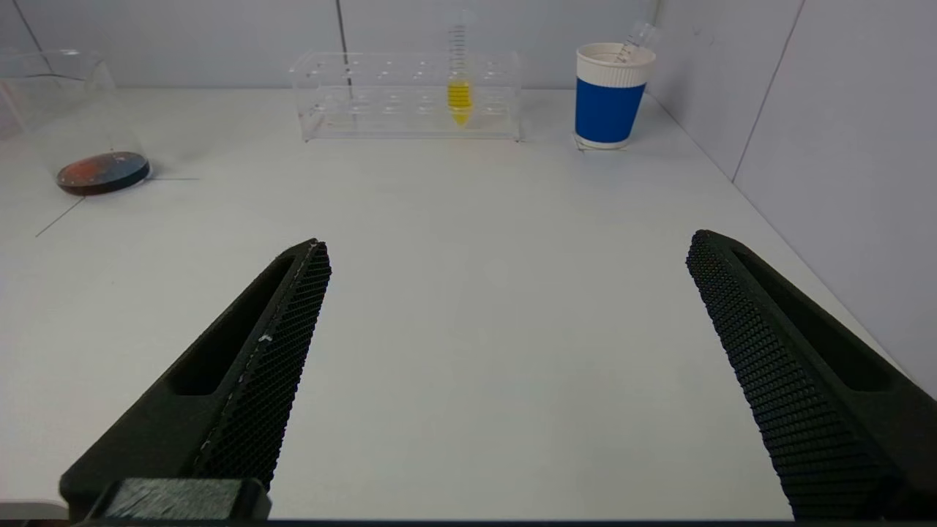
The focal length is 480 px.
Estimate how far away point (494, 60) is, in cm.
63.2
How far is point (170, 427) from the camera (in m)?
0.070
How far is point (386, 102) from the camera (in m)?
0.525
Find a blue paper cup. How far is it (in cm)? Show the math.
Position in the image: (610, 81)
Edges: (613, 148), (616, 43)
Size in the image = sqrt((616 - 613)^2 + (148 - 43)^2) = 105 px
True size: about 10.9 cm
Depth = focal length * true size / size in the image = 480 * 10.9 / 105 = 49.8 cm
